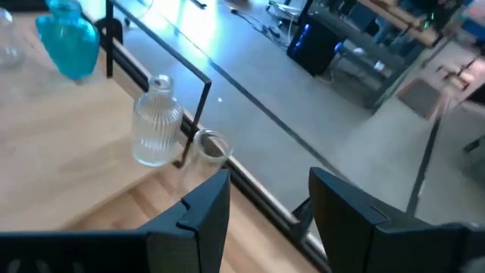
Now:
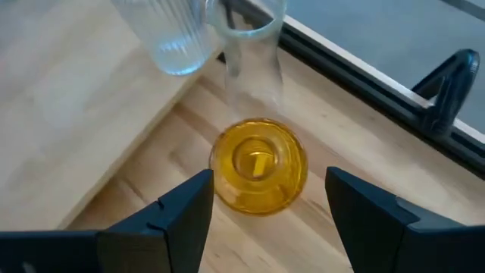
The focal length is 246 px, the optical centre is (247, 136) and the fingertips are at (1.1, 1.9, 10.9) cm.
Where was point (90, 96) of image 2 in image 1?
[68, 163]
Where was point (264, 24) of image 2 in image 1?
[217, 156]
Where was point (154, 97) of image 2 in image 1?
[123, 176]
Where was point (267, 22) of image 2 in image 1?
[220, 156]
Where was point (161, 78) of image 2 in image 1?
[130, 164]
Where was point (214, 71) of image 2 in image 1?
[168, 172]
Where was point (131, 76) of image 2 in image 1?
[108, 157]
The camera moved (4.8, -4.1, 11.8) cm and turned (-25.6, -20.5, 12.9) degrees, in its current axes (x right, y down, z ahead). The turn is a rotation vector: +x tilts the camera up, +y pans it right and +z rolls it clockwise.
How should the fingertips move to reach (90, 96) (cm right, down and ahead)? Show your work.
Match in image 1: (68, 163)
Lens distortion: small
Corrected for the turn = (68, 163) rotated by (25.6, 20.5, -12.9) degrees = (174, 80)
Parallax in x = 174 - 90 = 84 px
Pixels from centre = 174 - 247 = -73 px
Depth = (focal length × move right - pixels from centre × move ahead) / parallax = (246 × 4.8 - (-73) × 11.8) / 84 = (1180.8 - (-861.4)) / 84 = 2042.2 / 84 = 24.3 cm
Right of the camera ≈ -15.7 cm
Down from the camera ≈ -4.0 cm
From the fingertips = (right, down, depth) - fingertips = (-15.7, -4.0, 24.3) - (1.1, 1.9, 10.9) = (-16.8, -5.9, 13.4) cm
Would closing now pinch that exact spot? no
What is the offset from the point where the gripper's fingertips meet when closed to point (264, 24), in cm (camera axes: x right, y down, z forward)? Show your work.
Match in image 1: (217, 156)
Lens distortion: small
Corrected for the turn = (217, 156) rotated by (25.6, 20.5, -12.9) degrees = (300, 37)
Parallax in x = 300 - 264 = 36 px
Pixels from centre = 300 - 247 = 53 px
Depth = (focal length × move right - pixels from centre × move ahead) / parallax = (246 × 4.8 - 53 × 11.8) / 36 = (1180.8 - 625.4) / 36 = 555.4 / 36 = 15.4 cm
Right of the camera = (x - centre x) × depth / focal length = (264 - 247) × 15.4 / 246 = 1.1 cm
Down from the camera = (y - centre y) × depth / focal length = (24 - 136) × 15.4 / 246 = -7.0 cm
From the fingertips = (right, down, depth) - fingertips = (1.1, -7.0, 15.4) - (1.1, 1.9, 10.9) = (0.0, -8.9, 4.5) cm
Would closing now pinch that exact spot? no
